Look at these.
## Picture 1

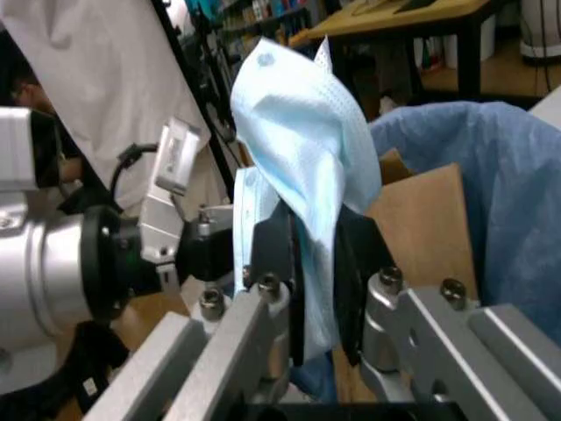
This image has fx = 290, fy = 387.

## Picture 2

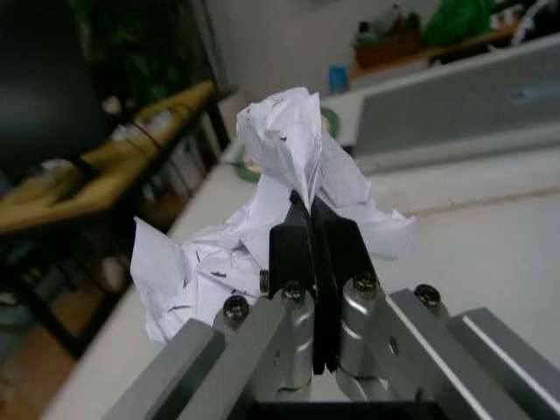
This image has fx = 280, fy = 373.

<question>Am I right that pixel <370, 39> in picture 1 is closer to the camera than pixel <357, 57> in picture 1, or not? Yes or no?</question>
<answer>yes</answer>
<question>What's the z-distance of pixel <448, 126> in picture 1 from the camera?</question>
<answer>approx. 0.20 meters</answer>
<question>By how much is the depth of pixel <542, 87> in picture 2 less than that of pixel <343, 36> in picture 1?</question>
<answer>1.08 meters</answer>
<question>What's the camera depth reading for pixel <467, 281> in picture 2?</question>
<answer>approx. 0.24 meters</answer>
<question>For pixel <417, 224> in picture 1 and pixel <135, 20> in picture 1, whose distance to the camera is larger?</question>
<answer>pixel <135, 20> in picture 1</answer>
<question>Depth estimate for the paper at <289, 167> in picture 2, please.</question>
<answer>approx. 0.14 meters</answer>
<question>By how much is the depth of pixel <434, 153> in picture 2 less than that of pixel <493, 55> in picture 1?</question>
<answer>1.88 meters</answer>
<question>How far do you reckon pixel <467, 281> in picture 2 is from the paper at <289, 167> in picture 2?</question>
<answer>approx. 0.20 meters</answer>
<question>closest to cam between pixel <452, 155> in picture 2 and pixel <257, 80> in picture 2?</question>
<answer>pixel <452, 155> in picture 2</answer>
